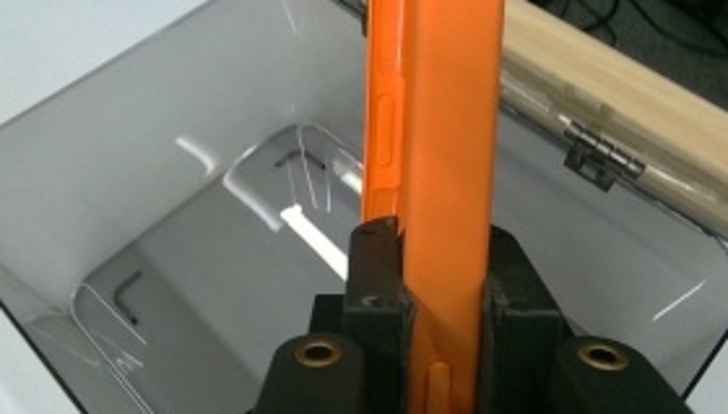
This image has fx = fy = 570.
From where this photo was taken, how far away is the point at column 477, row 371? Estimated at 0.078 metres.
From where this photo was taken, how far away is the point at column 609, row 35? Estimated at 1.405 metres.
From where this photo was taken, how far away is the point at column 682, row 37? Estimated at 1.386 metres.
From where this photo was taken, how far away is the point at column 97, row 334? Estimated at 0.267 metres.
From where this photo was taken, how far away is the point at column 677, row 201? Estimated at 0.191 metres.
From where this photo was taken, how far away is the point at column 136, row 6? Estimated at 0.395 metres.
